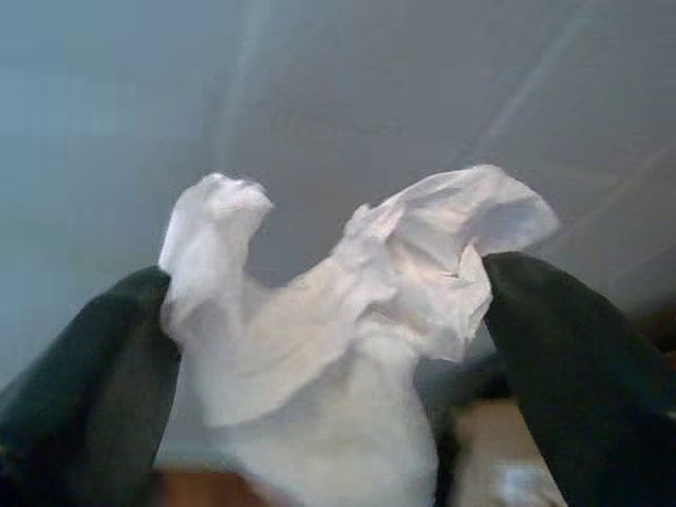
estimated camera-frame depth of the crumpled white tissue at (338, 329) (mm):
90
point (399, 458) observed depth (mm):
87
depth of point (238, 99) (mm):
144
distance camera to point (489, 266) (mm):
91
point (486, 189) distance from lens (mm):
98
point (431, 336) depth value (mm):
89
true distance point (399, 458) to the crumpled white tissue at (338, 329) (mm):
29
